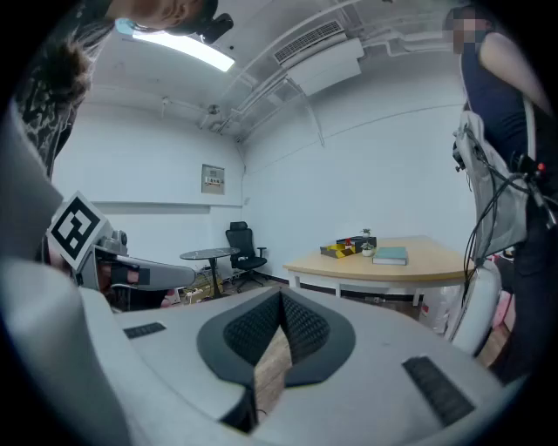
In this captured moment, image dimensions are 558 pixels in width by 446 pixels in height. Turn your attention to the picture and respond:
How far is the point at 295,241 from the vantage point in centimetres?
200.8

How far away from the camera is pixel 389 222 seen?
3.863 ft

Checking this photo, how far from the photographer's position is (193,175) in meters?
2.047

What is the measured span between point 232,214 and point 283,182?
124.6 centimetres

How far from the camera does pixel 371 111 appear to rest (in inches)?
45.25

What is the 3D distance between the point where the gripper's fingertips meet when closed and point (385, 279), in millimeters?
595

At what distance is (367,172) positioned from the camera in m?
1.303

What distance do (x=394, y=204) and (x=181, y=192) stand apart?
2.989 metres

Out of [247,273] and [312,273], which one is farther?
[247,273]

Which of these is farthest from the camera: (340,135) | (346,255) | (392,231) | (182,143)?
(182,143)

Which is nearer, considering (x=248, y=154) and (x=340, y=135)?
(x=340, y=135)

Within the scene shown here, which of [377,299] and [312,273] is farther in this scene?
[377,299]

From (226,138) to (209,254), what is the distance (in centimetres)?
247.5

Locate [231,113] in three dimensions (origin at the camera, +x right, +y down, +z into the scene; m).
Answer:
(-0.879, -1.968, 1.951)

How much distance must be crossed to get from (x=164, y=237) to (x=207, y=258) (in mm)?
1080

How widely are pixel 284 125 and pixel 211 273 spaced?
286.9cm

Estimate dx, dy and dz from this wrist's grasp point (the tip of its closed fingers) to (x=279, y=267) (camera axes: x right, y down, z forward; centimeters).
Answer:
(1.3, 80.1, 214.3)

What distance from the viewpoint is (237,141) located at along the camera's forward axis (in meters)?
2.713

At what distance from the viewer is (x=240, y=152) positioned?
277.2cm

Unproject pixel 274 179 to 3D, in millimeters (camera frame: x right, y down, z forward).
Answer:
(-87, -727, 2259)

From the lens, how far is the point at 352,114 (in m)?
1.314

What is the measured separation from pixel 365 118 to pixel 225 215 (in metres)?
2.766

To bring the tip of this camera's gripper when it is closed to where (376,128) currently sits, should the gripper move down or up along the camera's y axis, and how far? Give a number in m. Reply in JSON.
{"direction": "up", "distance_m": 1.150}

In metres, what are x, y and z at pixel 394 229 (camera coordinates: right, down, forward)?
(1.242, 0.103, 1.141)

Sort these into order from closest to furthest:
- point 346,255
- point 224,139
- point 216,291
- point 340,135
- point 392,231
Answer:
point 346,255, point 392,231, point 340,135, point 216,291, point 224,139

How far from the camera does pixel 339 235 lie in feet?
5.123

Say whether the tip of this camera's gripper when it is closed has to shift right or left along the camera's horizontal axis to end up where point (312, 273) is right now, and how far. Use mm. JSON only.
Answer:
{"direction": "right", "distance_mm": 192}
